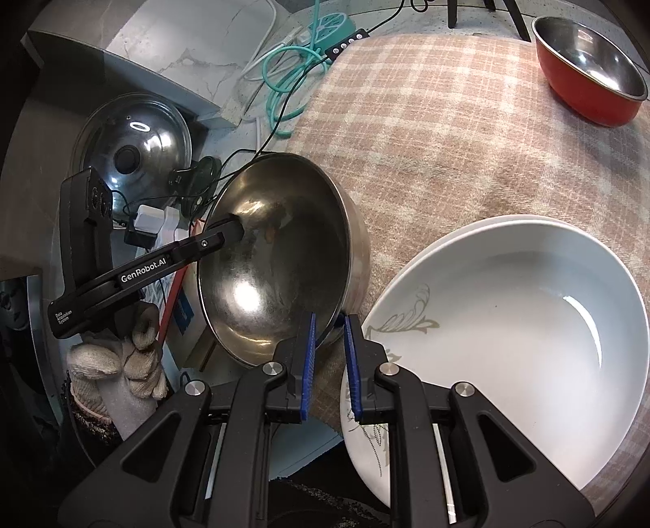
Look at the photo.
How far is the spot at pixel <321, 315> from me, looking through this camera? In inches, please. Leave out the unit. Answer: 6.4
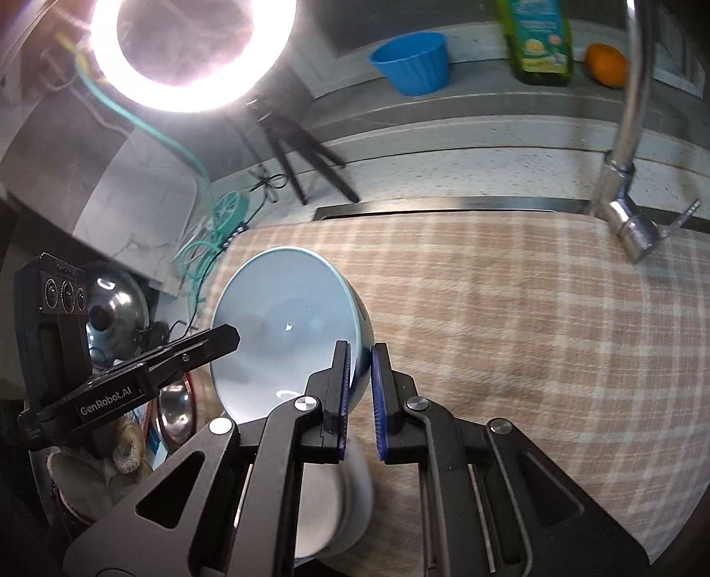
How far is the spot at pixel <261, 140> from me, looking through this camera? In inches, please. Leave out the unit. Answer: 17.6
